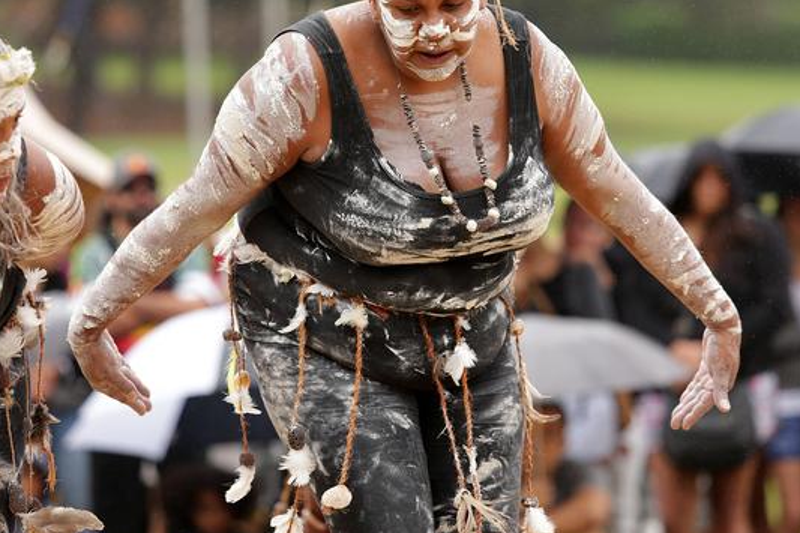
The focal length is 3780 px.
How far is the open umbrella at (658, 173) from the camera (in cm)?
1812.5
